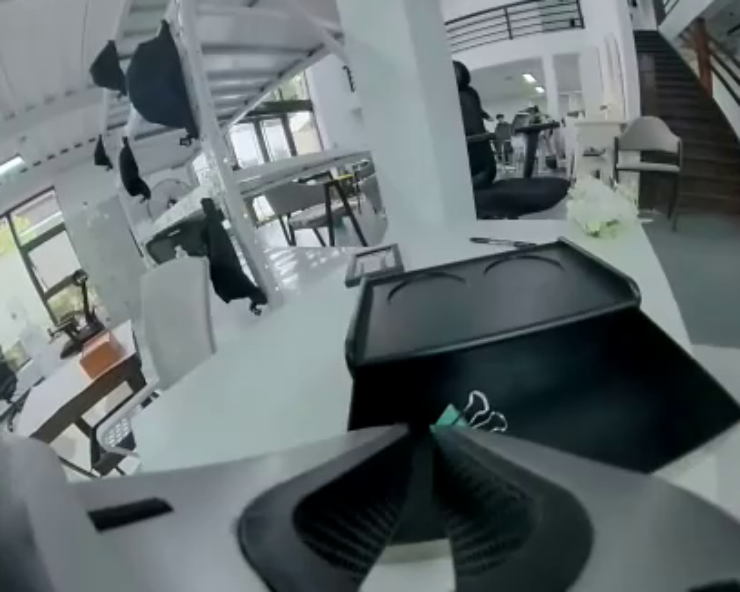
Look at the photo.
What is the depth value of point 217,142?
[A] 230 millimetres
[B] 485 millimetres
B
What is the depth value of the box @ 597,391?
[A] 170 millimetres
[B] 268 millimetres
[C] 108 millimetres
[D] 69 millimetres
A
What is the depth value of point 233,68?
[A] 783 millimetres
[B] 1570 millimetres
A
